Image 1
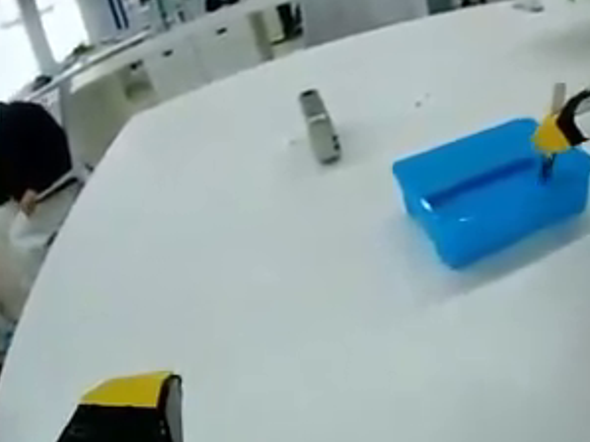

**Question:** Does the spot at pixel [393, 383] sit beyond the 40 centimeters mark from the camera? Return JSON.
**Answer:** {"estimate": false}

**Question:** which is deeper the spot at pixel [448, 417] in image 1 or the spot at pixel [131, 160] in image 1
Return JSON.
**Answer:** {"estimate": "spot at pixel [131, 160] in image 1"}

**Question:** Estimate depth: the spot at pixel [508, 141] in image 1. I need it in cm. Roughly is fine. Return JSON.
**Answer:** {"estimate_cm": 40}

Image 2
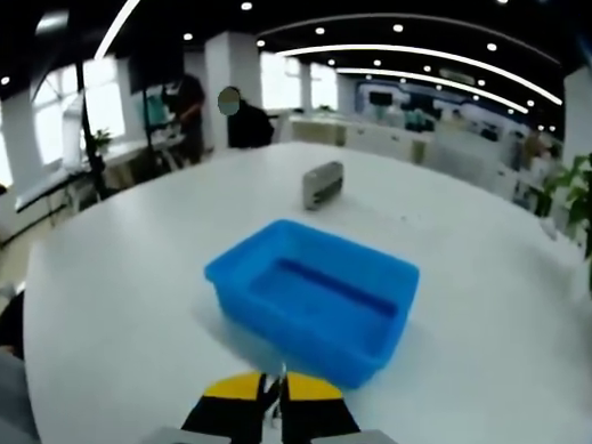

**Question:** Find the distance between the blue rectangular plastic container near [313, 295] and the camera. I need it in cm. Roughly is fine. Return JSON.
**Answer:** {"estimate_cm": 25}

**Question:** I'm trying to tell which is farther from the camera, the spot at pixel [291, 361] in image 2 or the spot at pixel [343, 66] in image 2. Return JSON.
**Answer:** {"estimate": "spot at pixel [343, 66] in image 2"}

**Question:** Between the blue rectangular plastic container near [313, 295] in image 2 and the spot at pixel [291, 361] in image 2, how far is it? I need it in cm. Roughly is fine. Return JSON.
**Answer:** {"estimate_cm": 8}

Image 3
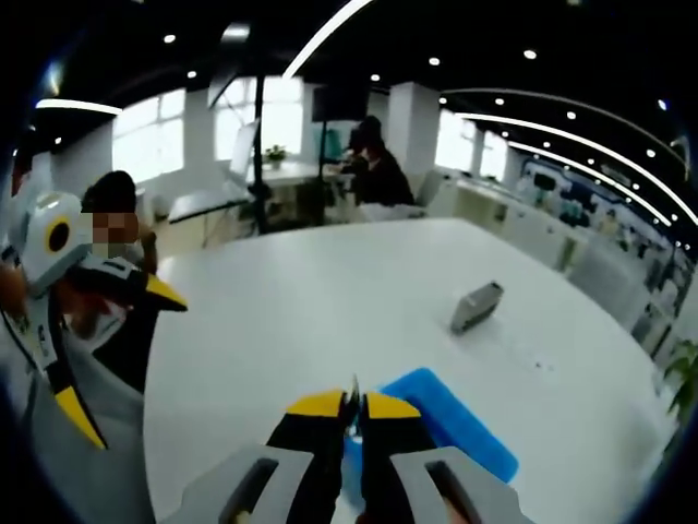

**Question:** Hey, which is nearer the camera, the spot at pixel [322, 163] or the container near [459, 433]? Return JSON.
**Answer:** {"estimate": "container near [459, 433]"}

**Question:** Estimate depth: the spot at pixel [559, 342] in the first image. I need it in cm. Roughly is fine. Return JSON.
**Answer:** {"estimate_cm": 25}

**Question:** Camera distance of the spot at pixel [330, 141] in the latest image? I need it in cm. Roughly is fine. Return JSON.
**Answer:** {"estimate_cm": 143}

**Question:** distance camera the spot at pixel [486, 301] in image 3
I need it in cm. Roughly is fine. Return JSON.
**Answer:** {"estimate_cm": 34}

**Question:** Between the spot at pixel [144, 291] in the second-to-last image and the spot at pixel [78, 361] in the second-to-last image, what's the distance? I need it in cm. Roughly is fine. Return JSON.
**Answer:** {"estimate_cm": 12}

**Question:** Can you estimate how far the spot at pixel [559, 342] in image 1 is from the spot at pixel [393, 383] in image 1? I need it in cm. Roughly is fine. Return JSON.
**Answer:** {"estimate_cm": 13}

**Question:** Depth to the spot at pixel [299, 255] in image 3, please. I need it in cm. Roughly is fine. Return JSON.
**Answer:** {"estimate_cm": 56}

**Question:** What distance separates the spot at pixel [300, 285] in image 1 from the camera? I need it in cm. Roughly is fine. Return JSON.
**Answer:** {"estimate_cm": 40}

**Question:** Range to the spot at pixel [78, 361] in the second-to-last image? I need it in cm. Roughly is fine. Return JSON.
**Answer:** {"estimate_cm": 14}

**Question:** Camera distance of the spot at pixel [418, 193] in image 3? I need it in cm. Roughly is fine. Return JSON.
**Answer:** {"estimate_cm": 196}

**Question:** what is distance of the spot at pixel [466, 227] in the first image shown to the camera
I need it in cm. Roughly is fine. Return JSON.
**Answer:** {"estimate_cm": 31}

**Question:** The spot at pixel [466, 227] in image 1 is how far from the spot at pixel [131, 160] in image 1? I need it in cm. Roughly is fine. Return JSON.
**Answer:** {"estimate_cm": 72}

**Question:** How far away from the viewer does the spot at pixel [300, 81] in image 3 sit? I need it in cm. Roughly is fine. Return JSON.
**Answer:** {"estimate_cm": 275}

